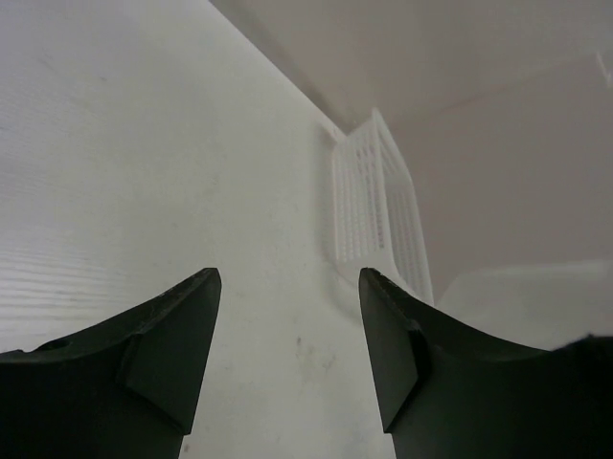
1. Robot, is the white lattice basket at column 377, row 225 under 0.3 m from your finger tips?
no
